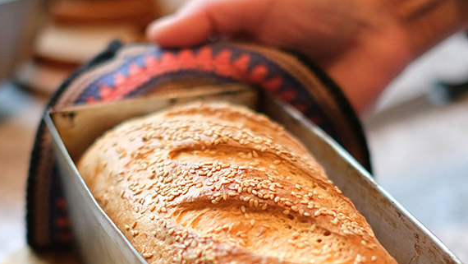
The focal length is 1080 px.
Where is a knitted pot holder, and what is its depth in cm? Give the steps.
Position in the image: (176, 76)
Endpoints: (33, 150), (321, 71)
Apparent size = √((321 - 33)² + (150 - 71)²) = 299 px
Physical size ≈ 17.0 cm
Distance from the camera = focal length × physical size / apparent size = 1080 × 17.0 / 299 = 61.4 cm
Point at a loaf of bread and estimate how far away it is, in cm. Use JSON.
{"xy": [237, 212], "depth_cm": 49.6}
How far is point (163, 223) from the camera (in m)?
0.495
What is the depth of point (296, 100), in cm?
61.6
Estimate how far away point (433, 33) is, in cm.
71.2
